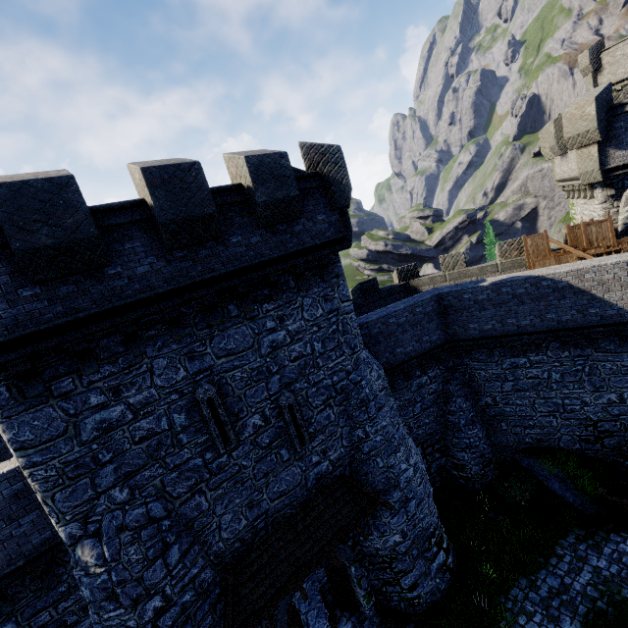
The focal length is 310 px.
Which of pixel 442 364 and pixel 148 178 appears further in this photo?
pixel 442 364

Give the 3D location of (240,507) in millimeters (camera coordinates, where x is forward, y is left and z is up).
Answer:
(9273, 2159, -5723)

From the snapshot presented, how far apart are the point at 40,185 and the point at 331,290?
25.5ft

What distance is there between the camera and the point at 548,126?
56.8 ft

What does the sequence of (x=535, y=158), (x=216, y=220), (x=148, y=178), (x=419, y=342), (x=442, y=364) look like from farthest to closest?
(x=535, y=158) > (x=442, y=364) > (x=419, y=342) > (x=216, y=220) > (x=148, y=178)

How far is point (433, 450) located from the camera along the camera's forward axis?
16953 millimetres

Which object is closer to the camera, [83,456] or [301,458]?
[83,456]

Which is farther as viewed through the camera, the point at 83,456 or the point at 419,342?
the point at 419,342

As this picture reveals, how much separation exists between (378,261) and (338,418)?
6560 centimetres

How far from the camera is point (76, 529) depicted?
7109mm

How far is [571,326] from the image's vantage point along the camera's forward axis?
1347 cm

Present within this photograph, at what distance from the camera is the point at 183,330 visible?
8.11 m

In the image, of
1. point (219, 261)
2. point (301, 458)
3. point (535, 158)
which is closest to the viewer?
point (219, 261)

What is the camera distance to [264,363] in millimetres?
9578

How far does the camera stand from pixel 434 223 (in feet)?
255

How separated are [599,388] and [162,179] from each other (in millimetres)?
18985

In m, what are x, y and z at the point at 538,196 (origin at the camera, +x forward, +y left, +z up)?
(67.75, -48.38, 25.30)

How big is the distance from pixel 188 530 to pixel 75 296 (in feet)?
21.9

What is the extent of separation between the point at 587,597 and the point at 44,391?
18.1 m

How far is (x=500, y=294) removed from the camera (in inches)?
560

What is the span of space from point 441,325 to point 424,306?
1.41 meters

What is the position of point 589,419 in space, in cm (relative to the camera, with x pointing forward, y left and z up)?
(1484, -1301, -499)

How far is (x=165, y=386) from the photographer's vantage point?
26.4 feet
